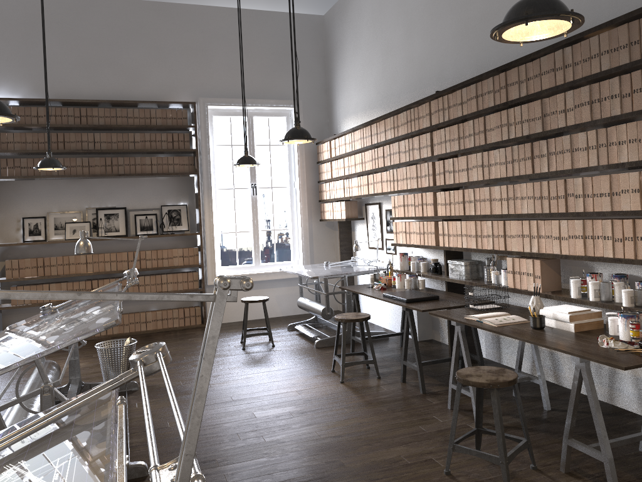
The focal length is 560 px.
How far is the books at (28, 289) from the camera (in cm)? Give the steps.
Opposite edges: (26, 285), (27, 304)
Real size ≈ 24.1 cm
Size in pixels = √((27 − 26)² + (304 − 285)²) = 19 px
Distance from the camera = focal length × real size ÷ size in pixels = 560 × 24.1 ÷ 19 = 710.3 cm
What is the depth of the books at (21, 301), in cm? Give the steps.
Opposite edges: (20, 285), (20, 305)
Real size ≈ 24.1 cm
Size in pixels = 305 − 285 = 20 px
Distance from the camera = focal length × real size ÷ size in pixels = 560 × 24.1 ÷ 20 = 674.8 cm
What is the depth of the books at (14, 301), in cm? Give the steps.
Opposite edges: (14, 285), (14, 306)
Real size ≈ 24.8 cm
Size in pixels = 306 − 285 = 21 px
Distance from the camera = focal length × real size ÷ size in pixels = 560 × 24.8 ÷ 21 = 661.3 cm
